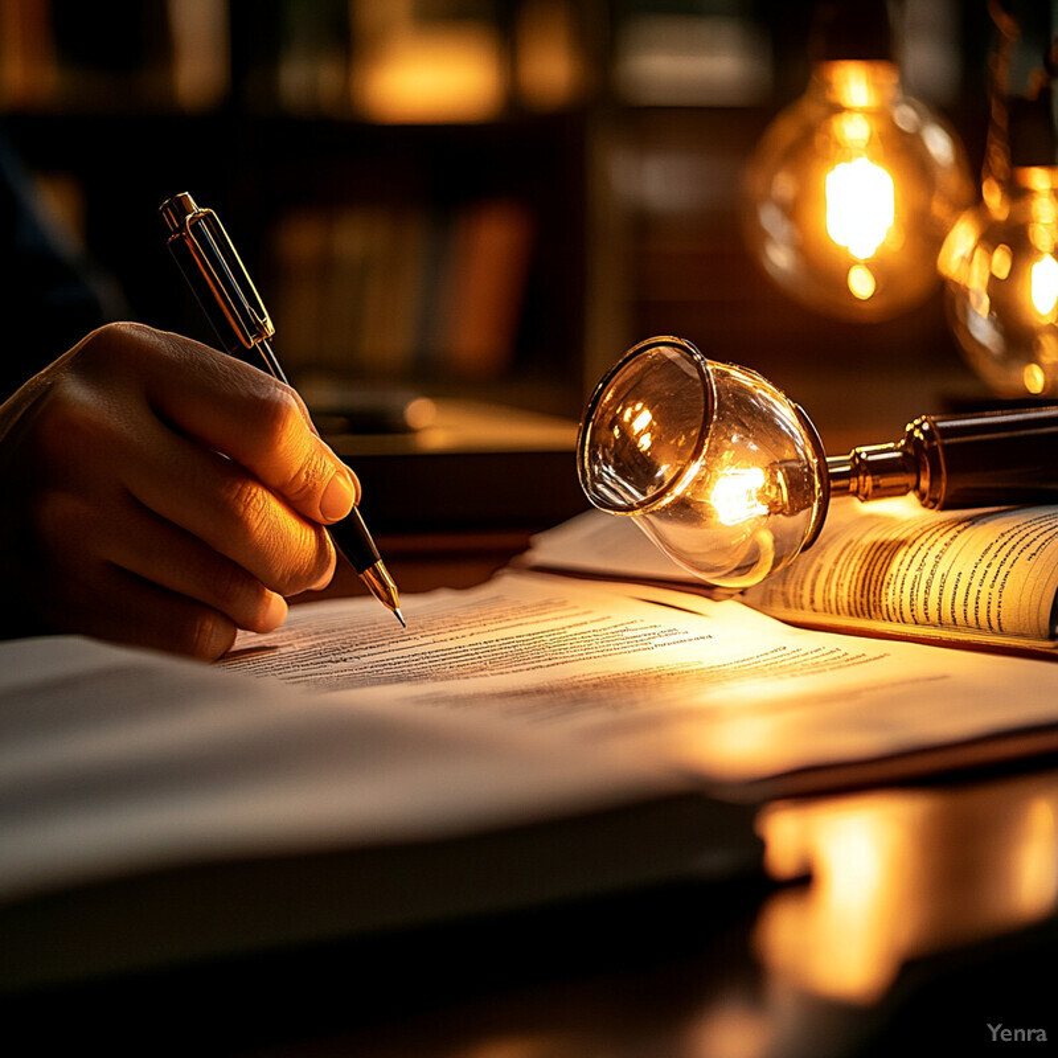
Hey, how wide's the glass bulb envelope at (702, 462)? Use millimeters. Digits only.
71

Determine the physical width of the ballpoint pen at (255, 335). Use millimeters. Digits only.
11

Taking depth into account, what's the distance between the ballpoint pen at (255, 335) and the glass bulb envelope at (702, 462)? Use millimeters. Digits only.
131

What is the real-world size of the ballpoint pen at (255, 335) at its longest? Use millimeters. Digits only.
135

